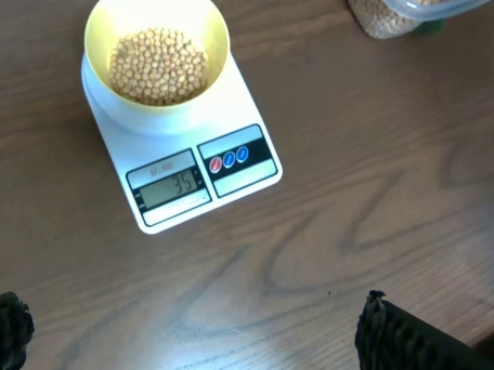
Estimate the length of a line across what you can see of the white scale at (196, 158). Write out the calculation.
Physical size ~ 15.0 cm
Opposite edges: (108, 149), (248, 92)
Apparent size = sqrt((248 - 108)**2 + (149 - 92)**2) = 151 px
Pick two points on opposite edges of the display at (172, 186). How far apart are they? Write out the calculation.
Physical size ~ 5.1 cm
Opposite edges: (143, 199), (193, 178)
Apparent size = sqrt((193 - 143)**2 + (199 - 178)**2) = 54 px
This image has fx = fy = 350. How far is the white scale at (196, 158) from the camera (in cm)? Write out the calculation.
Depth = focal length * physical size / apparent size = 350 * 15.0 / 151 = 34.8 cm
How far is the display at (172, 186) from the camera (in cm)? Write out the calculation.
Depth = focal length * physical size / apparent size = 350 * 5.1 / 54 = 33.1 cm
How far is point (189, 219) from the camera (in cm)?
34.7
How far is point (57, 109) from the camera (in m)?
0.35
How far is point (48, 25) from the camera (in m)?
0.37
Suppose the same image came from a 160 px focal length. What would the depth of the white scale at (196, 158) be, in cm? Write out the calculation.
Depth = focal length * physical size / apparent size = 160 * 15.0 / 151 = 15.9 cm
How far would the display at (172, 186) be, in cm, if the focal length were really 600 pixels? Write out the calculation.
Depth = focal length * physical size / apparent size = 600 * 5.1 / 54 = 56.7 cm
